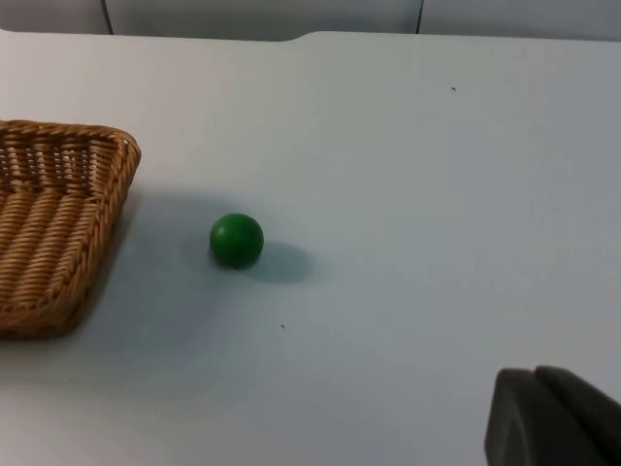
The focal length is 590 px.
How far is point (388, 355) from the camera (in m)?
0.430
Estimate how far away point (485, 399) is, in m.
0.406
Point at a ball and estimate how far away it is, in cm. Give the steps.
Pixel: (238, 240)
Endpoints: (237, 213), (237, 270)
Size in pixels = 270 - 213 = 57 px
True size: about 4.7 cm
Distance = focal length * true size / size in pixels = 590 * 4.7 / 57 = 48.6 cm
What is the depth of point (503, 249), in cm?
50.2
